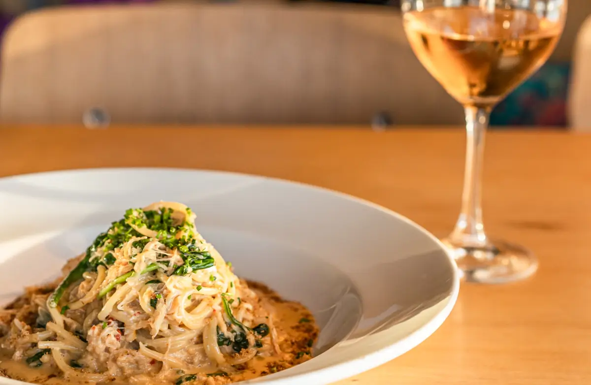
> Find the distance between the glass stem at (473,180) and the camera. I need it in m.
Roughly 0.597 m.
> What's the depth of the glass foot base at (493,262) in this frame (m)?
Roughly 0.571 m.
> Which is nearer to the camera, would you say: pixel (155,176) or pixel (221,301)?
Pixel (221,301).
